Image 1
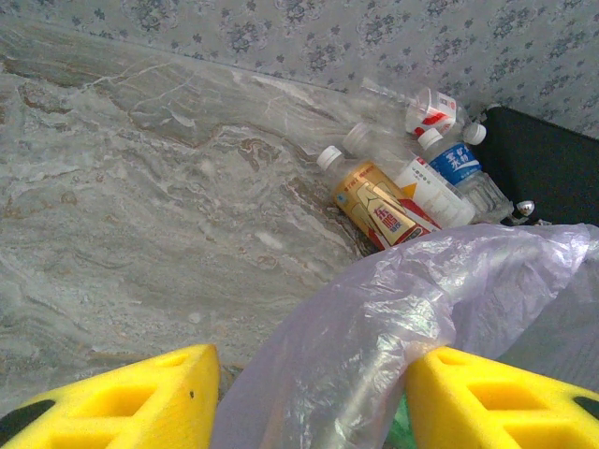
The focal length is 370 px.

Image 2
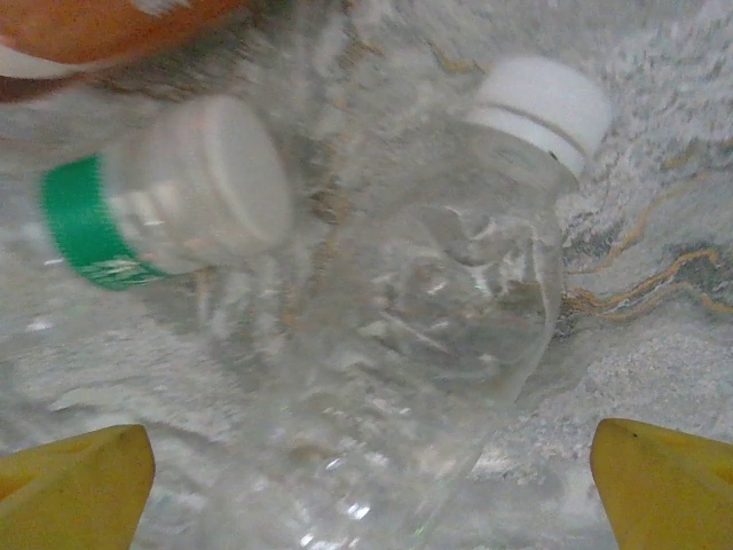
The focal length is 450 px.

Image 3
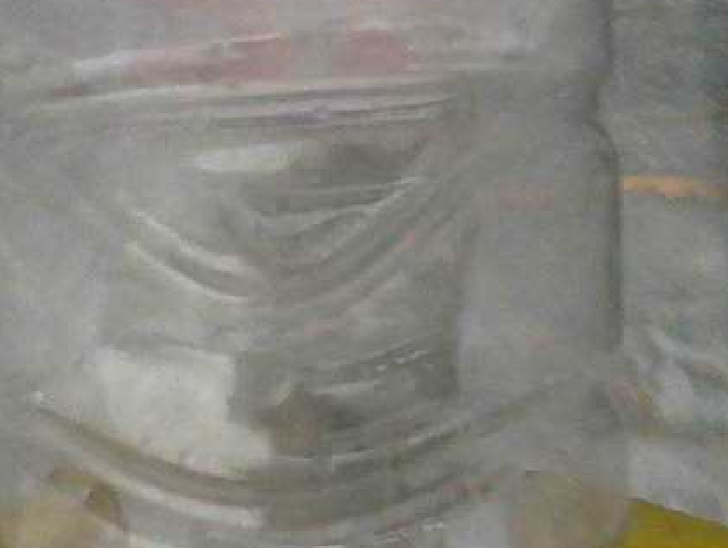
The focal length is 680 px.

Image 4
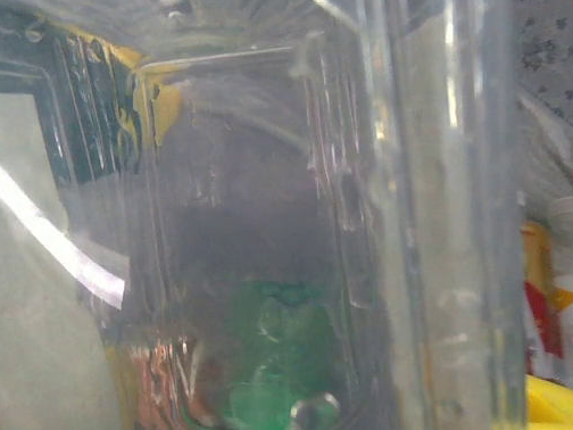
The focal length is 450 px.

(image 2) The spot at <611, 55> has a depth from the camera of 11.9 centimetres.
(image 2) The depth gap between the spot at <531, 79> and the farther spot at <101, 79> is 5.1 centimetres.
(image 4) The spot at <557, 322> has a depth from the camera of 39.5 centimetres.
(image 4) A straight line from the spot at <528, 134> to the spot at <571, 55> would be 9.6 centimetres long.
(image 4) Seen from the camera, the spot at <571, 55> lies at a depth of 50.6 centimetres.
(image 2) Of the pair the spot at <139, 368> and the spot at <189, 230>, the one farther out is the spot at <139, 368>.
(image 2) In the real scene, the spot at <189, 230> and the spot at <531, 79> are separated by 8.3 centimetres, point to point.
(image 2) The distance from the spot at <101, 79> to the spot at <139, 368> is 10.1 centimetres.
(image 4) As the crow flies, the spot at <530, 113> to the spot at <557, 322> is 26.9 centimetres.
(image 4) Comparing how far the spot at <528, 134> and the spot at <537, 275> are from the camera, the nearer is the spot at <537, 275>.
